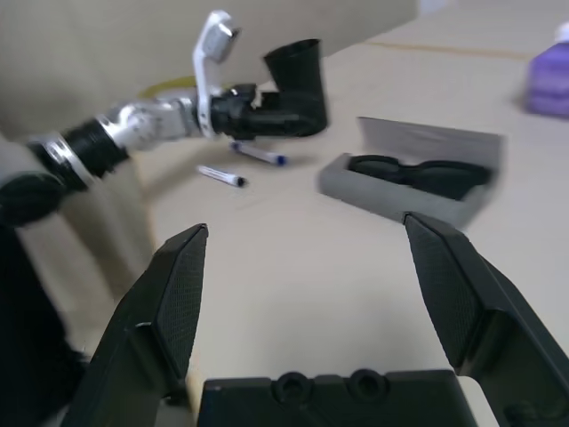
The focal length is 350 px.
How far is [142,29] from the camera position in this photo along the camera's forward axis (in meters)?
1.01

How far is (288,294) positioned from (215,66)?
0.918 feet

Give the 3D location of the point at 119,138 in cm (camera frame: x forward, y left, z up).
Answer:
(39.8, 18.5, 8.7)

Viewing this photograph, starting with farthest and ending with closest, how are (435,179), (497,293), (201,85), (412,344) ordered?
(201,85) > (435,179) > (412,344) > (497,293)

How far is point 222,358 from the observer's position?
0.851 feet

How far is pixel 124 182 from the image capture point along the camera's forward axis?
112.7cm

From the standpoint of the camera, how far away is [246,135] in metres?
0.42

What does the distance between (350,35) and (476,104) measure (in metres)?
0.86

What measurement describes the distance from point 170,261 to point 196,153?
1.664ft

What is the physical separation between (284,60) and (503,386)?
457mm

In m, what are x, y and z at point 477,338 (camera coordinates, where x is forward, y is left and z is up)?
(0.079, -0.045, -0.029)

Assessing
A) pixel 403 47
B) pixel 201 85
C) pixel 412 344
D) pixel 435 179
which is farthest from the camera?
pixel 403 47

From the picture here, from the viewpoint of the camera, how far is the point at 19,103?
991mm

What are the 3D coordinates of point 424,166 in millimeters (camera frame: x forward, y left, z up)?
(330, -136, 45)

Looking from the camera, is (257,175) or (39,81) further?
(39,81)

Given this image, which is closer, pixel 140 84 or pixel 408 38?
pixel 408 38

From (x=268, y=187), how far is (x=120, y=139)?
7.12 inches

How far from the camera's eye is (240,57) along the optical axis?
44.04 inches

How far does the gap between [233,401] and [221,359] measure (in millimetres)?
216

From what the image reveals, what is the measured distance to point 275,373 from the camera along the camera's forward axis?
9.42 inches

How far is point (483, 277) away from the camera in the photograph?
3.27 inches

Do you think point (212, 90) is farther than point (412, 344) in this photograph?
Yes

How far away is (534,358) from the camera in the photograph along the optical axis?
6.7 cm
